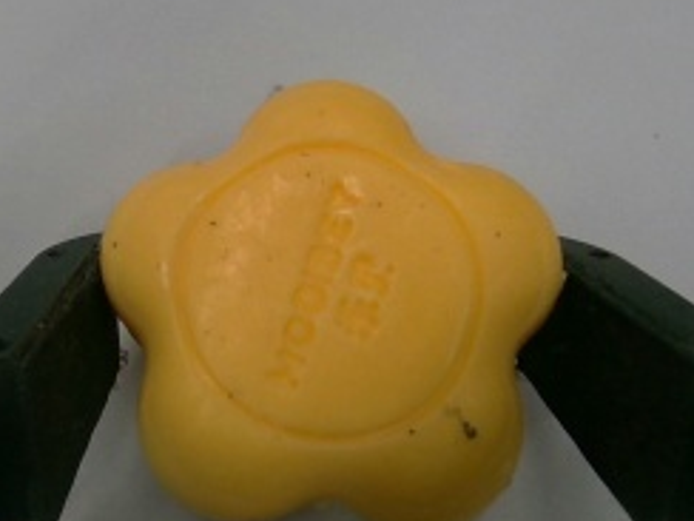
By how much does the camera's distance to the spot at <137, 58> exceed its distance to the yellow flower-shaped soap seen at <328, 306> in cm?
Answer: about 5.9 cm
Of the two, the spot at <359, 434> and the spot at <160, 64>, which is closest to the camera?
Answer: the spot at <359, 434>
How far from the camera would you say the spot at <351, 351> is in cm?
Answer: about 7.3 cm
closest to cam between the spot at <27, 101> and the spot at <308, 411>?
Answer: the spot at <308, 411>
I'd like the distance from the camera to the spot at <9, 437>. I need it in cm.
Answer: about 6.4 cm
Quick check: how far is the spot at <9, 437> from the yellow flower-shaped soap seen at <328, 306> in cm?
Answer: about 3.9 cm
In the actual world, the spot at <359, 434> is how far from the spot at <27, 101> in cm?
Answer: about 10.5 cm
